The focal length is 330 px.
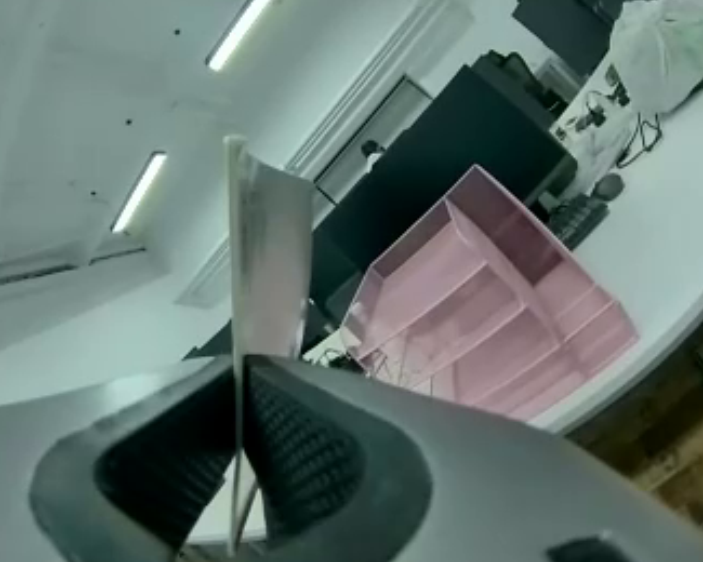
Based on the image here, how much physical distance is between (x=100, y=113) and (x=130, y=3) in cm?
102.4

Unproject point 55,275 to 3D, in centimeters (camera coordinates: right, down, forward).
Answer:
(-337.1, 15.6, 287.3)

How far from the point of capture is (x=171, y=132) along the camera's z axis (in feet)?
9.426

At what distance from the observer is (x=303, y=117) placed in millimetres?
3126

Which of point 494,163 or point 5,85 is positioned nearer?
point 494,163

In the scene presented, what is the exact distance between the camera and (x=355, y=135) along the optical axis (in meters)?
3.473

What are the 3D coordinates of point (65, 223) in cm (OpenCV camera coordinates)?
(-305.1, -45.5, 265.4)

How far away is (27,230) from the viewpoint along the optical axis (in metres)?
2.230

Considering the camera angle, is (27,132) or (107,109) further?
(107,109)

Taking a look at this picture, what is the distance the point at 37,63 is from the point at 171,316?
337.3 centimetres

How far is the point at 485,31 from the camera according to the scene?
2795mm

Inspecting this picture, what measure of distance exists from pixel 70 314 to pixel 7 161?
1.933m

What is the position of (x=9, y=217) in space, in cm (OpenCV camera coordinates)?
(-305.0, -37.7, 191.4)

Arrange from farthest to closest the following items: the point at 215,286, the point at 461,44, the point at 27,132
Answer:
1. the point at 215,286
2. the point at 461,44
3. the point at 27,132

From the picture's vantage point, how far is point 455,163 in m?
0.698

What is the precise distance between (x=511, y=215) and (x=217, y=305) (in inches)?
178.01

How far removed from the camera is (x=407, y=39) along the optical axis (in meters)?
2.790

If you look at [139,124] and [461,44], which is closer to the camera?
[139,124]

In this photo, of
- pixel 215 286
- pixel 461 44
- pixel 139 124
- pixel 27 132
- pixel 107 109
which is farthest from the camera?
pixel 215 286

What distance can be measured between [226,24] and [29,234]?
9.873 ft

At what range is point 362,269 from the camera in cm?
81.5

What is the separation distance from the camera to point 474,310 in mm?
438

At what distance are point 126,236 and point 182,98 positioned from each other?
2211 mm
